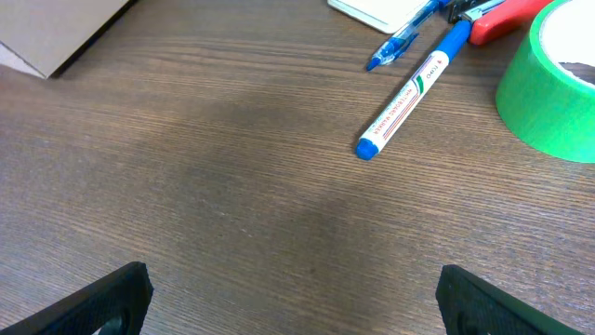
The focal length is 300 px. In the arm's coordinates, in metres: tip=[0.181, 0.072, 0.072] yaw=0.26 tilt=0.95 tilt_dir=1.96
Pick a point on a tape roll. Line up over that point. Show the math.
Tape roll: at (544, 97)
Going straight down, the gripper lands at: (323, 303)
Error right in the image ~ 0.130 m
Error up in the image ~ 0.098 m
Image right, in the arm's axes = (cos(yaw), sin(yaw)) = (cos(0.26), sin(0.26)) = (0.966, 0.257)
Image up, in the arm's axes = (-sin(yaw), cos(yaw)) = (-0.257, 0.966)
Move = error right * image right + error up * image up = 0.130 * (0.966, 0.257) + 0.098 * (-0.257, 0.966) = (0.100, 0.128) m
Target = tip + move = (0.181, 0.072) + (0.100, 0.128) = (0.281, 0.200) m
Length of the move = sqrt(0.100**2 + 0.128**2) = 0.162 m
Lined up before moving (within 0.02 m)? 0.162 >= 0.02, so no
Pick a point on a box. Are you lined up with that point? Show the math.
Box: at (48, 27)
Going straight down, the gripper lands at: (323, 303)
Error right in the image ~ -0.259 m
Error up in the image ~ 0.249 m
Image right, in the arm's axes = (cos(yaw), sin(yaw)) = (cos(0.26), sin(0.26)) = (0.966, 0.257)
Image up, in the arm's axes = (-sin(yaw), cos(yaw)) = (-0.257, 0.966)
Move = error right * image right + error up * image up = -0.259 * (0.966, 0.257) + 0.249 * (-0.257, 0.966) = (-0.314, 0.174) m
Target = tip + move = (0.181, 0.072) + (-0.314, 0.174) = (-0.133, 0.246) m
Length of the move = sqrt((-0.314)**2 + 0.174**2) = 0.359 m
Lined up (within 0.02 m)? 0.359 >= 0.02, so no
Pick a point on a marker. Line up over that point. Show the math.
Marker: at (375, 139)
Going straight down, the gripper lands at: (323, 303)
Error right in the image ~ 0.039 m
Error up in the image ~ 0.095 m
Image right, in the arm's axes = (cos(yaw), sin(yaw)) = (cos(0.26), sin(0.26)) = (0.966, 0.257)
Image up, in the arm's axes = (-sin(yaw), cos(yaw)) = (-0.257, 0.966)
Move = error right * image right + error up * image up = 0.039 * (0.966, 0.257) + 0.095 * (-0.257, 0.966) = (0.013, 0.102) m
Target = tip + move = (0.181, 0.072) + (0.013, 0.102) = (0.194, 0.174) m
Length of the move = sqrt(0.013**2 + 0.102**2) = 0.103 m
Lined up before moving (within 0.02 m)? 0.103 >= 0.02, so no
